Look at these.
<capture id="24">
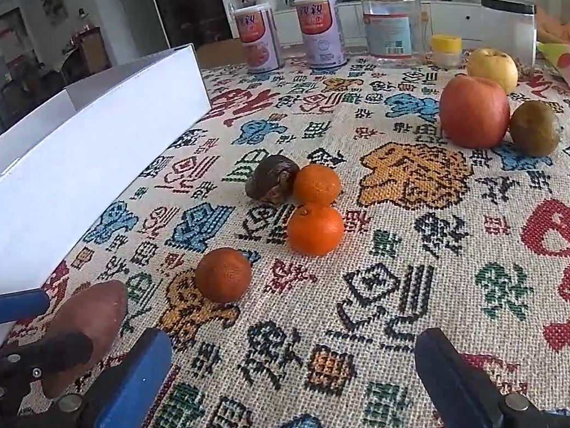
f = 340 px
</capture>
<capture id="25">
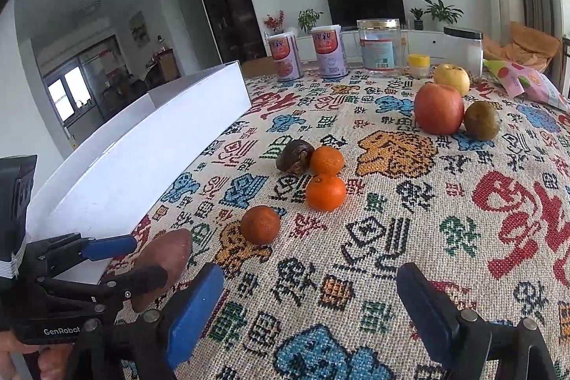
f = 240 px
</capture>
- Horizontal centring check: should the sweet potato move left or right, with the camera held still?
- right
